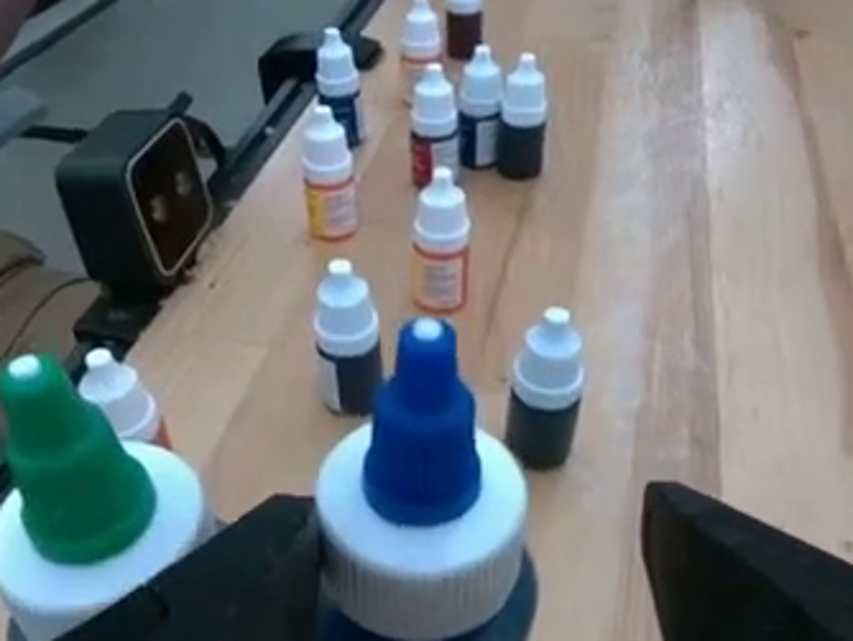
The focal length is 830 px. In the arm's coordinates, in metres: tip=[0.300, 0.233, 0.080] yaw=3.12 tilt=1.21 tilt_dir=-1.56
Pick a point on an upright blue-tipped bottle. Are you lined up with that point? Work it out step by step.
Upright blue-tipped bottle: pixel (425, 558)
Spot straight below the gripper: (485, 512)
Gap right in the image ≈ -0.008 m
Gap up in the image ≈ -0.011 m
Image right, in the arm's axes = (cos(yaw), sin(yaw)) = (cos(3.12), sin(3.12)) = (-1.000, 0.022)
Image up, in the arm's axes = (-sin(yaw), cos(yaw)) = (-0.022, -1.000)
Move = gap right × image right + gap up × image up = -0.008 × (-1.000, 0.022) + (-0.011) × (-0.022, -1.000) = (0.008, 0.011) m
Target = tip + move = (0.300, 0.233) + (0.008, 0.011) = (0.308, 0.244) m
Distance to move = √(0.008² + 0.011²) = 0.014 m
Lined up (within 0.02 m)? 0.014 < 0.02, so yes
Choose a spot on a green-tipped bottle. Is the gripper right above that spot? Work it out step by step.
Green-tipped bottle: pixel (72, 501)
Spot straight below the gripper: (485, 512)
Gap right in the image ≈ -0.048 m
Gap up in the image ≈ -0.009 m
Image right, in the arm's axes = (cos(yaw), sin(yaw)) = (cos(3.12), sin(3.12)) = (-1.000, 0.022)
Image up, in the arm's axes = (-sin(yaw), cos(yaw)) = (-0.022, -1.000)
Move = gap right × image right + gap up × image up = -0.048 × (-1.000, 0.022) + (-0.009) × (-0.022, -1.000) = (0.048, 0.008) m
Target = tip + move = (0.300, 0.233) + (0.048, 0.008) = (0.348, 0.241) m
Distance to move = √(0.048² + 0.008²) = 0.049 m
Lined up (within 0.02 m)? 0.049 ≥ 0.02, so no
